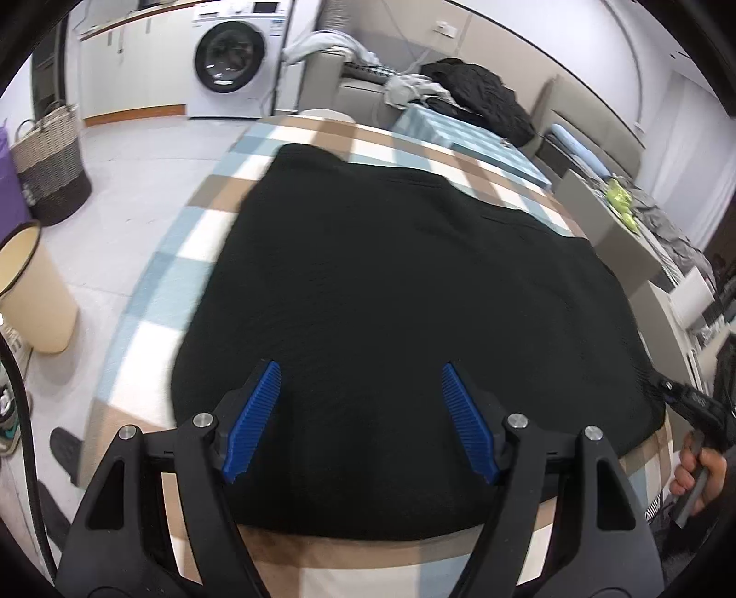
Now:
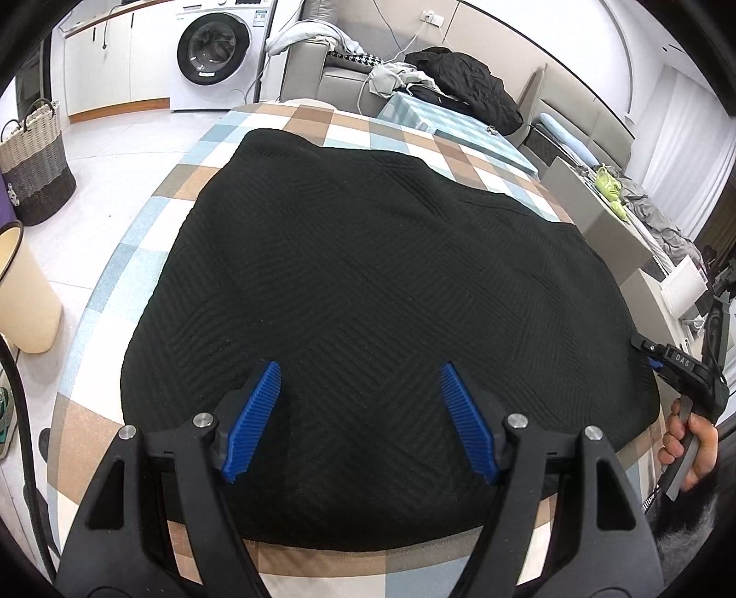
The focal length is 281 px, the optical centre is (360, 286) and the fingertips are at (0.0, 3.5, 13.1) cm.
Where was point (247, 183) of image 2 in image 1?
[282, 197]
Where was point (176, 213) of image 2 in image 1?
[213, 224]
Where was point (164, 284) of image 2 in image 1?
[209, 293]
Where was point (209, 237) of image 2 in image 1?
[249, 248]
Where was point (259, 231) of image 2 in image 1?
[295, 243]
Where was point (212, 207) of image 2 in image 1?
[249, 219]
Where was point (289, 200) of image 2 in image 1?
[322, 214]
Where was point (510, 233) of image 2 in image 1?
[527, 248]
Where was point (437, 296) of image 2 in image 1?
[463, 307]
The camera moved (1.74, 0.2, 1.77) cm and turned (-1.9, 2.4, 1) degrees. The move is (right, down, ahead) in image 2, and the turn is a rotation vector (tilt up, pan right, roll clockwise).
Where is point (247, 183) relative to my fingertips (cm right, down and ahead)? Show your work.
In image 1: (282, 197)
Lens distortion: too large to triangulate
Depth by eye ≈ 21.3 cm
Right of the camera ≈ -9.5 cm
Down from the camera ≈ -8.7 cm
From the fingertips = (right, down, depth) − fingertips = (-9.5, -8.7, 21.3) − (0.0, 3.5, 13.1) = (-9.5, -12.2, 8.2) cm
Would the fingertips close on that exact spot? no
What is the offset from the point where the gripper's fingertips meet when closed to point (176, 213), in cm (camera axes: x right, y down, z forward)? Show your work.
In image 1: (213, 224)
Lens distortion: too large to triangulate
Depth by eye ≈ 20.8 cm
Right of the camera ≈ -16.6 cm
Down from the camera ≈ -6.6 cm
From the fingertips = (right, down, depth) − fingertips = (-16.6, -6.6, 20.8) − (0.0, 3.5, 13.1) = (-16.6, -10.1, 7.7) cm
Would the fingertips close on that exact spot? no
